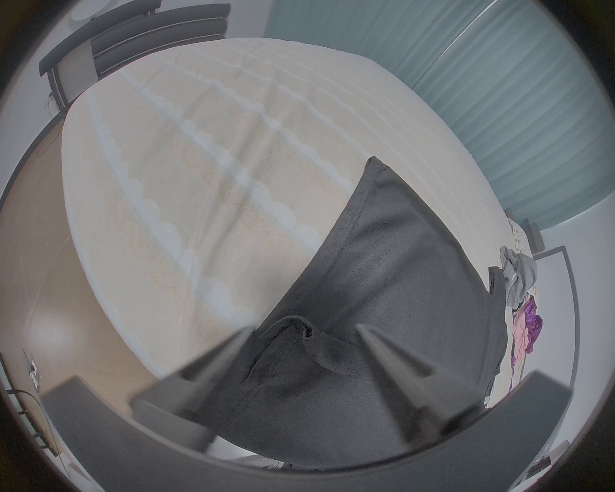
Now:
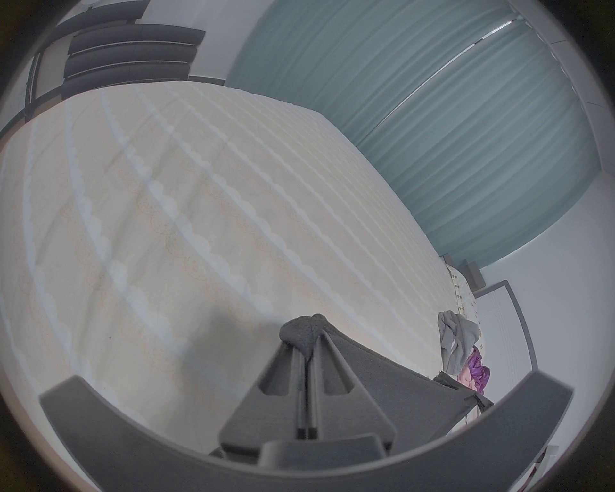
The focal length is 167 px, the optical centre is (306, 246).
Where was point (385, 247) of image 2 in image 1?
[451, 166]
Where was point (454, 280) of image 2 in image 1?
[514, 234]
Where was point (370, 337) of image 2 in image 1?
[448, 218]
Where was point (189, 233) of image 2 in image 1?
[316, 113]
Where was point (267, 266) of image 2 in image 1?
[371, 141]
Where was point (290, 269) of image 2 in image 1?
[385, 147]
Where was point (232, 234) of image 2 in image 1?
[343, 119]
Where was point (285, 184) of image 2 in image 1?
[366, 101]
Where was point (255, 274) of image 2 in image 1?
[365, 142]
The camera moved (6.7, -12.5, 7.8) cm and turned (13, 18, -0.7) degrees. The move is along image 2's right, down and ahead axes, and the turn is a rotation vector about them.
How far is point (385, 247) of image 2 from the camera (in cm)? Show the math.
In image 1: (451, 166)
Lens distortion: too large to triangulate
Depth ≈ 41.6 cm
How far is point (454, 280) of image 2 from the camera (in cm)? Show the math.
In image 1: (514, 234)
Lens distortion: too large to triangulate
Depth ≈ 97.6 cm
